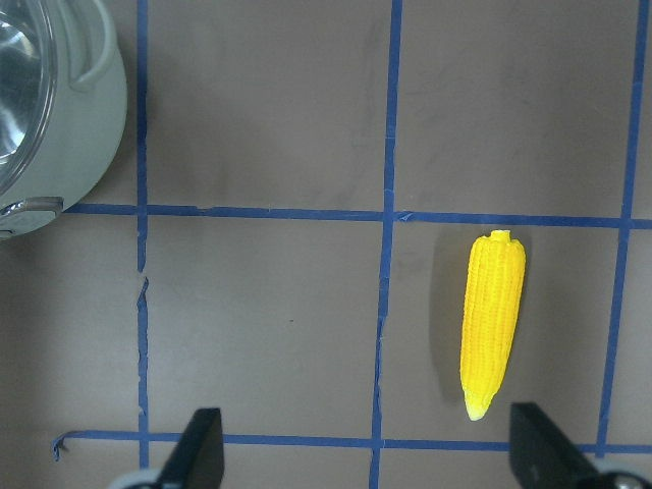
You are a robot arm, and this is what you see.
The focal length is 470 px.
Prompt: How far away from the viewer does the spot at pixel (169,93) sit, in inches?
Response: 17.9 inches

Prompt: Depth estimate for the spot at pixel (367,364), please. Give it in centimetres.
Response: 48.8 centimetres

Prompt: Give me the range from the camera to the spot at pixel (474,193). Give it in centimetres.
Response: 46.6 centimetres

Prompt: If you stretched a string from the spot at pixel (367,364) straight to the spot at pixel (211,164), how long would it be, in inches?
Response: 10.1 inches

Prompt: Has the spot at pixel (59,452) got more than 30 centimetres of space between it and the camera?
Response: yes

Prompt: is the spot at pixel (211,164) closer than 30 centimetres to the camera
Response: no

